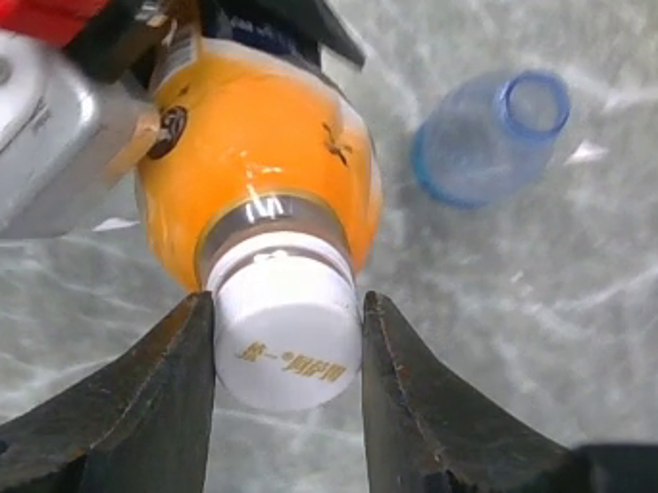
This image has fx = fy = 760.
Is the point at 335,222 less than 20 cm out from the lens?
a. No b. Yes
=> b
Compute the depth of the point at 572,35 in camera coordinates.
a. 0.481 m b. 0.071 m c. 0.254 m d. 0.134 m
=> a
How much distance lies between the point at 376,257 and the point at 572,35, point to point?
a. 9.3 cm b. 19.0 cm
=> b
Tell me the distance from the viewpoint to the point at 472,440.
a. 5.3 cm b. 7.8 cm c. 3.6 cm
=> b
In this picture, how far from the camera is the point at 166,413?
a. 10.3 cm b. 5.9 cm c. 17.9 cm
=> a
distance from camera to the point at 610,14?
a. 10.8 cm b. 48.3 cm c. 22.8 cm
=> b
